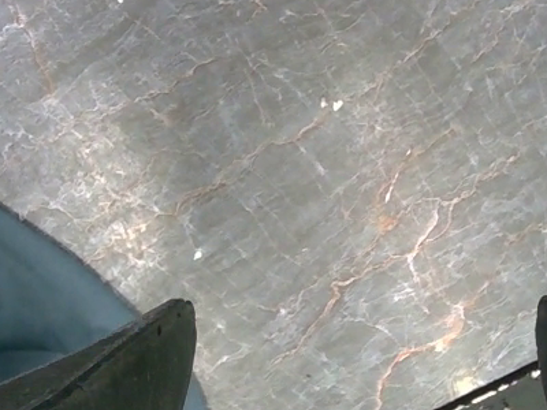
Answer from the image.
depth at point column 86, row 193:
31.7 centimetres
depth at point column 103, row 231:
32.3 centimetres
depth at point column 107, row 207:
32.0 centimetres
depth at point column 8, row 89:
30.3 centimetres
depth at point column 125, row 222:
32.3 centimetres
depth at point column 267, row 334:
34.7 centimetres
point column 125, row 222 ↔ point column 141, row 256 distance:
2.0 centimetres
